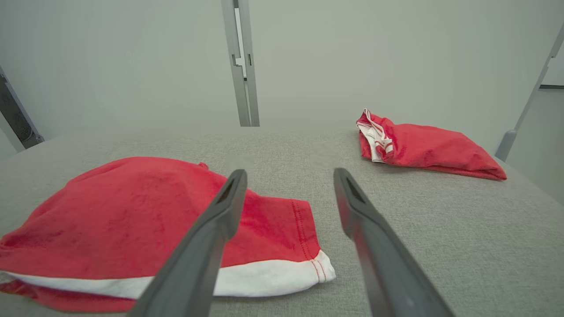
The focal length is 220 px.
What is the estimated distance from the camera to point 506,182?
31.3 cm

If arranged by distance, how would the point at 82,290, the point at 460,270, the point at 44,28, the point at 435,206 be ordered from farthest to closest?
the point at 44,28
the point at 435,206
the point at 460,270
the point at 82,290

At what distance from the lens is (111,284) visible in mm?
181

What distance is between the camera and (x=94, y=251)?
0.605 feet

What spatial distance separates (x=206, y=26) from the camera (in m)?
0.684

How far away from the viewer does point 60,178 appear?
0.350 meters

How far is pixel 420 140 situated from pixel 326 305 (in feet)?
0.950

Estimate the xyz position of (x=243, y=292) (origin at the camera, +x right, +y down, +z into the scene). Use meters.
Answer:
(-0.034, 0.115, 0.183)

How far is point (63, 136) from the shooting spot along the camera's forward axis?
0.533 meters

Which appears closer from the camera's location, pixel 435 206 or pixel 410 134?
pixel 435 206

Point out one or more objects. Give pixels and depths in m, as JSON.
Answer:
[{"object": "red garment", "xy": [146, 224], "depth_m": 0.205}]

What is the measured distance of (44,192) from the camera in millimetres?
318

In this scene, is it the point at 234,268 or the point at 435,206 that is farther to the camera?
the point at 435,206

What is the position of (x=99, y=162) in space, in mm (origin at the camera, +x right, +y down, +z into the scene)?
(-336, 10, 388)

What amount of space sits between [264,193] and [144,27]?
75.9cm

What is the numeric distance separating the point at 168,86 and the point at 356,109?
69.0cm

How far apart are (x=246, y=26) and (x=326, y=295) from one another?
2.433 feet

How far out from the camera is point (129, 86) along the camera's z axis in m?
0.804
